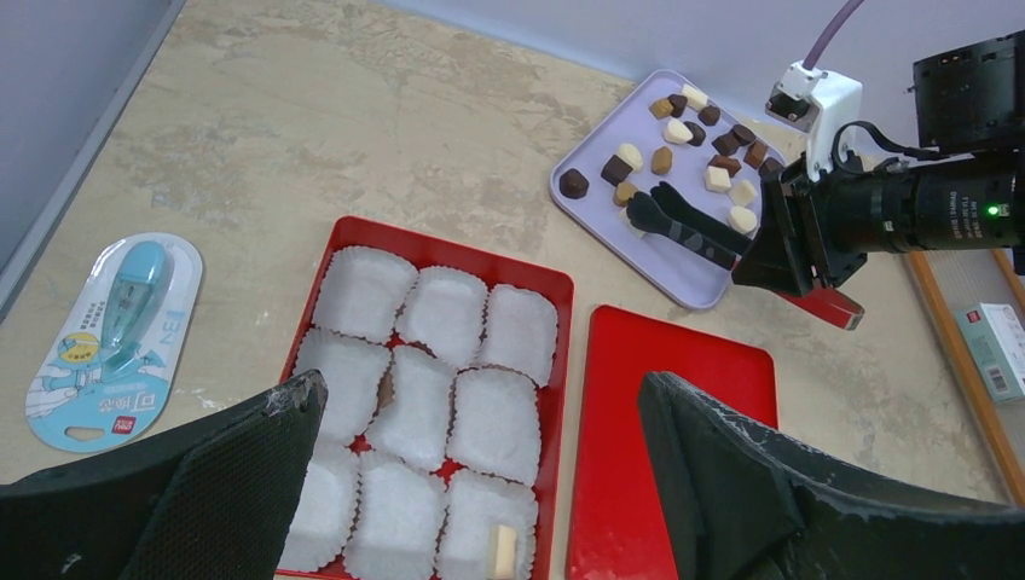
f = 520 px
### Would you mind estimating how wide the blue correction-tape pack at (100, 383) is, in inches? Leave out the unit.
3.2

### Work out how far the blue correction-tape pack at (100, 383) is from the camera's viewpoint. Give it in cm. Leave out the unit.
35.3

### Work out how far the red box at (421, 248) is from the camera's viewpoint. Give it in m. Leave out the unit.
0.435

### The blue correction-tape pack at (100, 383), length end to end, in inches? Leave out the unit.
6.5

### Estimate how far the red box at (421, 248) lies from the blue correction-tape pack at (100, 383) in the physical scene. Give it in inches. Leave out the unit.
9.6

